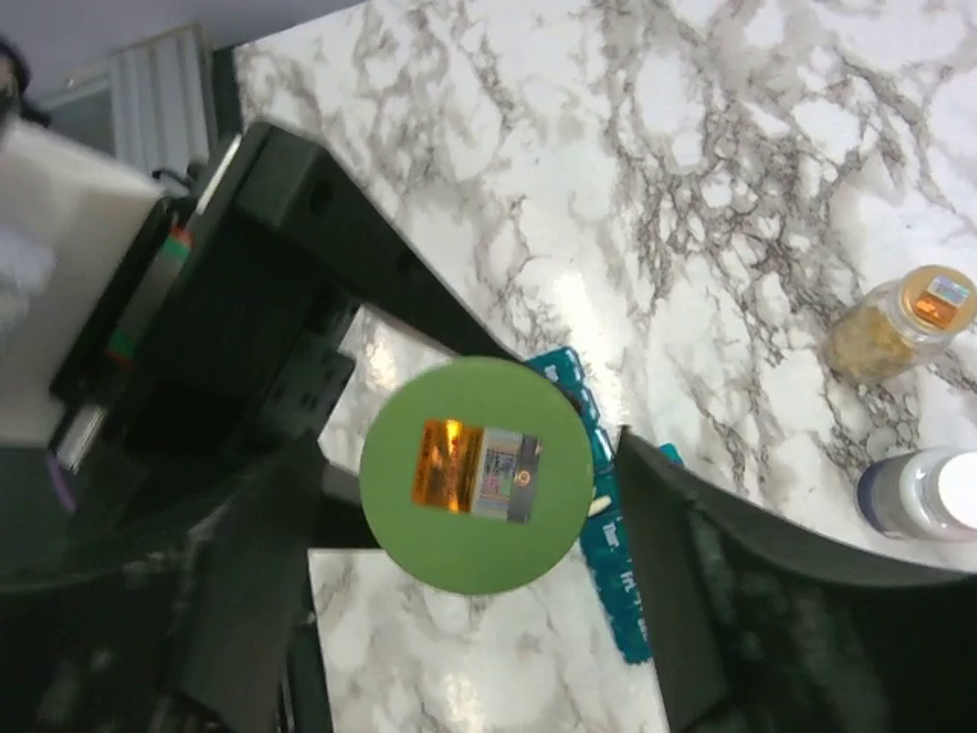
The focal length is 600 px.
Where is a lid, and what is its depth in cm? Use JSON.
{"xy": [938, 297], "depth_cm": 31.1}
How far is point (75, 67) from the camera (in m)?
0.582
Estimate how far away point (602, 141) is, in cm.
47.3
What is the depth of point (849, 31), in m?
0.463
